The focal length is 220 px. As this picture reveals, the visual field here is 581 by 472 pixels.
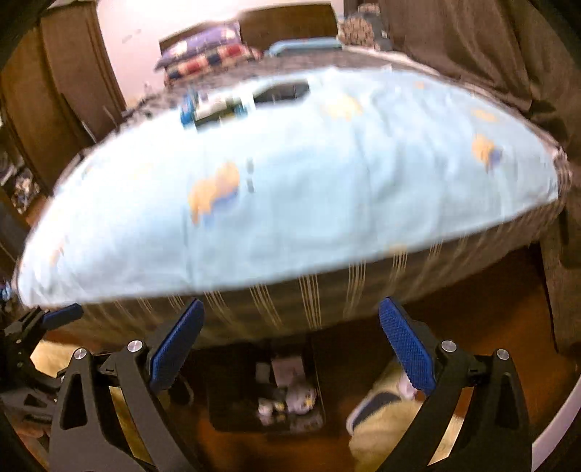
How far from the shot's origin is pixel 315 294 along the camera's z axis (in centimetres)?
19.2

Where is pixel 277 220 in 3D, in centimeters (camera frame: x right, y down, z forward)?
(-0.9, -1.4, 17.2)

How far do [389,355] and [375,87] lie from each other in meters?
0.614

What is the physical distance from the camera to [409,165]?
0.171 m

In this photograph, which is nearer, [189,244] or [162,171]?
[189,244]

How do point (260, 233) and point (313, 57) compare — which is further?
point (313, 57)

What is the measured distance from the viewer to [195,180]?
200 mm

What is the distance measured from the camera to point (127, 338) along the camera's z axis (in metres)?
0.240

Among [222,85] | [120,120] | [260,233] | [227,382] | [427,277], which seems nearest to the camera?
[260,233]

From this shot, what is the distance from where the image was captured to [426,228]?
0.168 meters

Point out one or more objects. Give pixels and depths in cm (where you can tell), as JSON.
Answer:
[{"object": "wooden wardrobe", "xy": [61, 91]}, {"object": "bed", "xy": [290, 189], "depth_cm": 17.5}]

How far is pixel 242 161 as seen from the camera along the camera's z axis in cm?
20.1

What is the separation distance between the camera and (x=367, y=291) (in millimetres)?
207

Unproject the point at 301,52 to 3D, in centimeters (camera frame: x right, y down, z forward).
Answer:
(8.5, -130.8, 115.5)

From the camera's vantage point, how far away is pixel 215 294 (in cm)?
17.9

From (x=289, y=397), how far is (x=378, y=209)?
453 mm

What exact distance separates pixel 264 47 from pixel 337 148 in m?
1.843

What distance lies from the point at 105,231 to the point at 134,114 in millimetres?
1151
